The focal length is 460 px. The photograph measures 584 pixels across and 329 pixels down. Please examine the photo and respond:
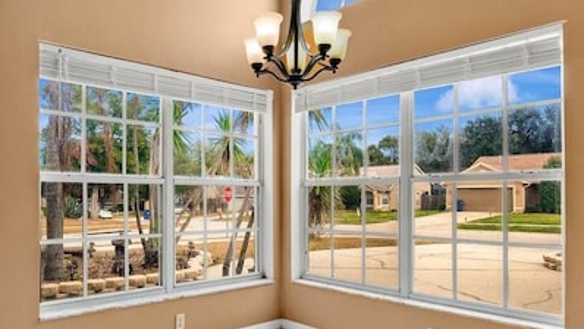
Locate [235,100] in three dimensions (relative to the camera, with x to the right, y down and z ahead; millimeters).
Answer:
(-500, -545, 3948)

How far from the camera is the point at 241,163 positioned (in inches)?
160

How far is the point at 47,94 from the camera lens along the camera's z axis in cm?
287

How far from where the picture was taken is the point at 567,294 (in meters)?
2.83

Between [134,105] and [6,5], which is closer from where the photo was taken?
[6,5]

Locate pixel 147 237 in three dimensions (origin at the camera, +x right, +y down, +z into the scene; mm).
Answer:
(-1108, 555, 3352)

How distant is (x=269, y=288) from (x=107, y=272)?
5.05 ft

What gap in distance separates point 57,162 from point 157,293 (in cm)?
123

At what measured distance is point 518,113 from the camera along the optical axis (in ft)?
10.3

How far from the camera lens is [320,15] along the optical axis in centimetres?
237

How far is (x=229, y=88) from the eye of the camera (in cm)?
391

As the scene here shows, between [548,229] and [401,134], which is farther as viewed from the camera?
[401,134]

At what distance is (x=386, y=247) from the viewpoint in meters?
3.67

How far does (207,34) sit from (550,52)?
2.35 metres

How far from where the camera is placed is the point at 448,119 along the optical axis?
3.42 m

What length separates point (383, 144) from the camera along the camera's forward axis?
3748 millimetres

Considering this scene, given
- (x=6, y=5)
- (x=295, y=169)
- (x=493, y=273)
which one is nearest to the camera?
(x=6, y=5)

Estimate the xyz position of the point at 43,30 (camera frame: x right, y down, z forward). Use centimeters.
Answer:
(-160, -86, 279)

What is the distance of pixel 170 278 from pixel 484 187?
2323mm

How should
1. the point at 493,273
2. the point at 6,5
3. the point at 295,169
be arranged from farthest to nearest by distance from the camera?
the point at 295,169, the point at 493,273, the point at 6,5

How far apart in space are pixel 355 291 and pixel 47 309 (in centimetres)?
232

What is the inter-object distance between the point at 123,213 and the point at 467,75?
2534 millimetres

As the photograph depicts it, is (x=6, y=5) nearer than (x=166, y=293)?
Yes
